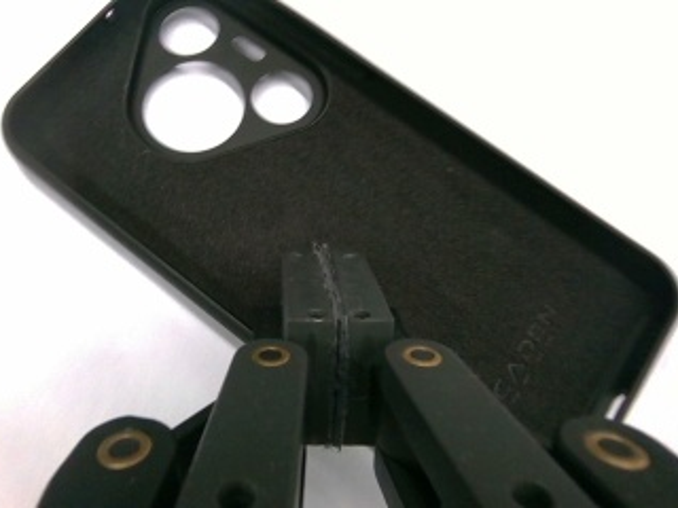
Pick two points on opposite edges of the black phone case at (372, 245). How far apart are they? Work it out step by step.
True span ≈ 17.7 cm
Endpoints: (72, 41), (606, 405)
Span in the image = √((606 − 72)² + (405 − 41)²) = 646 px
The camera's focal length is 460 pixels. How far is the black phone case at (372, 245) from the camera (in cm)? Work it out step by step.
Distance = focal length × true span / span in the image = 460 × 17.7 / 646 = 12.6 cm
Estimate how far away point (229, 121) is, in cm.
13.1
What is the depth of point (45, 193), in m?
0.116
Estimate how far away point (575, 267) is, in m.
0.120
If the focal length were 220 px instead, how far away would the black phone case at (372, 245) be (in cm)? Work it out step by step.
Distance = focal length × true span / span in the image = 220 × 17.7 / 646 = 6.0 cm
